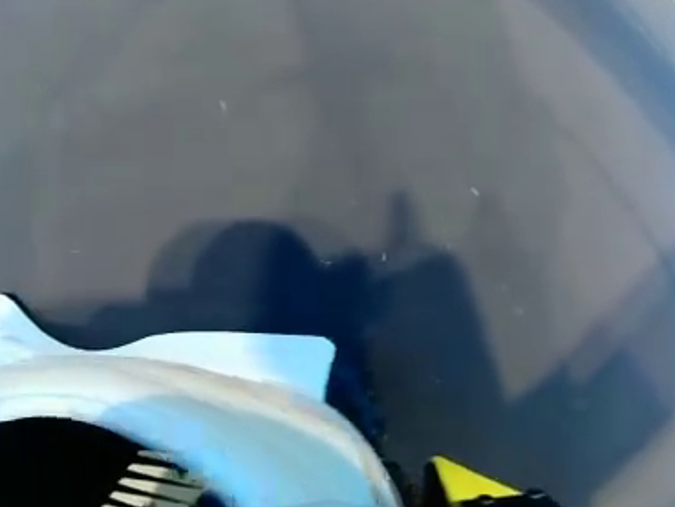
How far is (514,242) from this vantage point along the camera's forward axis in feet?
0.55

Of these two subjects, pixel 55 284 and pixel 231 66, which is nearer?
pixel 55 284

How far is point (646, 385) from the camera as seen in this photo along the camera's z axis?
0.17 meters

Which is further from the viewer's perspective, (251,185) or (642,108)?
(642,108)

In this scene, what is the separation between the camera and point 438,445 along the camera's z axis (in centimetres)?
14.8

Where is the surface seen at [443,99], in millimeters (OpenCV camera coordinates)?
(49, -76, 172)

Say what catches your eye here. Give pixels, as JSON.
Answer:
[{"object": "white heel collar", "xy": [288, 469]}]

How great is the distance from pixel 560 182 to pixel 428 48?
0.10m

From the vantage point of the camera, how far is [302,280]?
0.15 meters

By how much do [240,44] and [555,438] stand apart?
24.8 cm

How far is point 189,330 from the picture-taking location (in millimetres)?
144

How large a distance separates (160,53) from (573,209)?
22.3 cm

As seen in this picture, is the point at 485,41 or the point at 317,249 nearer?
the point at 317,249

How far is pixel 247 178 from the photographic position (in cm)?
15.5

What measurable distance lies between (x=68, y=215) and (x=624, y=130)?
312mm

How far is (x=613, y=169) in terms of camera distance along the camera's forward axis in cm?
18.3

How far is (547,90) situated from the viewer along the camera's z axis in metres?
0.18

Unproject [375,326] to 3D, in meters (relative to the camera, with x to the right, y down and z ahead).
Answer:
(0.015, 0.029, 0.153)
